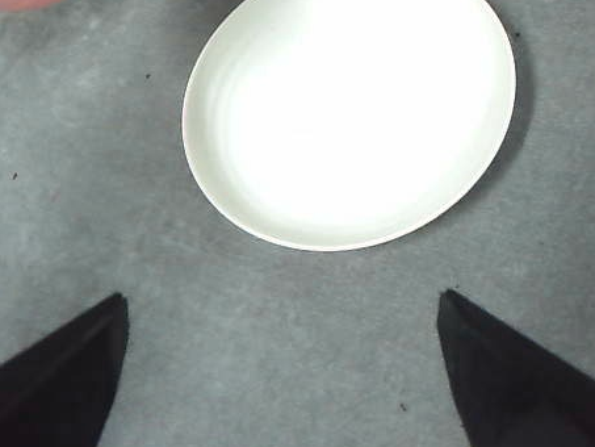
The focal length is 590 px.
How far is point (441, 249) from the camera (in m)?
0.324
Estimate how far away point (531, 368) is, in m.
0.088
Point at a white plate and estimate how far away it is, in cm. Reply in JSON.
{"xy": [347, 104], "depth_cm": 37.2}
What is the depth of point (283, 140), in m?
0.373
